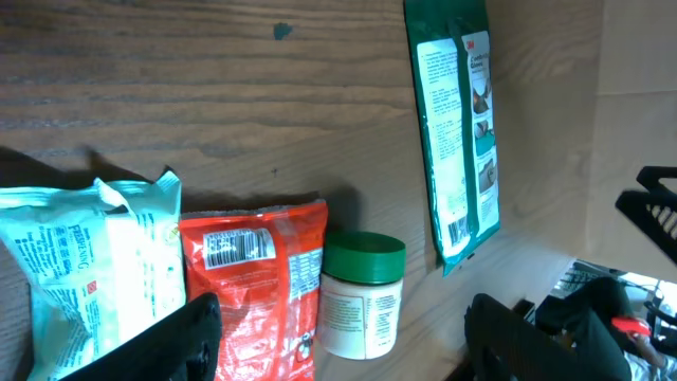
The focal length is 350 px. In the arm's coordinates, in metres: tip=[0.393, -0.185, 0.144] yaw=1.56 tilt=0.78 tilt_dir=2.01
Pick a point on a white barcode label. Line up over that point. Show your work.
White barcode label: pixel (243, 245)
Going straight down, the gripper lands at: (184, 225)
Error right in the picture ≈ 0.032 m
Error up in the picture ≈ -0.017 m
Picture right, in the arm's axes = (cos(yaw), sin(yaw)) = (cos(1.56), sin(1.56)) = (0.011, 1.000)
Picture up, in the arm's axes = (-sin(yaw), cos(yaw)) = (-1.000, 0.011)
Move = error right · picture right + error up · picture up = 0.032 · (0.011, 1.000) + (-0.017) · (-1.000, 0.011) = (0.017, 0.032) m
New position = tip + move = (0.393, -0.185) + (0.017, 0.032) = (0.410, -0.153) m
Length of the move = √(0.017² + 0.032²) = 0.036 m
Lined up to begin with (within 0.02 m)? 0.036 ≥ 0.02, so no
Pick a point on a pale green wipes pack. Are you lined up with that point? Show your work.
Pale green wipes pack: pixel (90, 238)
Going straight down, the gripper lands at: (184, 225)
Error right in the picture ≈ -0.044 m
Error up in the picture ≈ 0.002 m
Picture right, in the arm's axes = (cos(yaw), sin(yaw)) = (cos(1.56), sin(1.56)) = (0.011, 1.000)
Picture up, in the arm's axes = (-sin(yaw), cos(yaw)) = (-1.000, 0.011)
Move = error right · picture right + error up · picture up = -0.044 · (0.011, 1.000) + 0.002 · (-1.000, 0.011) = (-0.002, -0.044) m
New position = tip + move = (0.393, -0.185) + (-0.002, -0.044) = (0.391, -0.229) m
Length of the move = √((-0.002)² + (-0.044)²) = 0.044 m
Lined up (within 0.02 m)? 0.044 ≥ 0.02, so no
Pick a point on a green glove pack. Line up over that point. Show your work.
Green glove pack: pixel (447, 24)
Going straight down, the gripper lands at: (184, 225)
Error right in the picture ≈ 0.261 m
Error up in the picture ≈ 0.163 m
Picture right, in the arm's axes = (cos(yaw), sin(yaw)) = (cos(1.56), sin(1.56)) = (0.011, 1.000)
Picture up, in the arm's axes = (-sin(yaw), cos(yaw)) = (-1.000, 0.011)
Move = error right · picture right + error up · picture up = 0.261 · (0.011, 1.000) + 0.163 · (-1.000, 0.011) = (-0.160, 0.263) m
New position = tip + move = (0.393, -0.185) + (-0.160, 0.263) = (0.233, 0.078) m
Length of the move = √((-0.160)² + 0.263²) = 0.308 m
Lined up to begin with (within 0.02 m)? 0.308 ≥ 0.02, so no
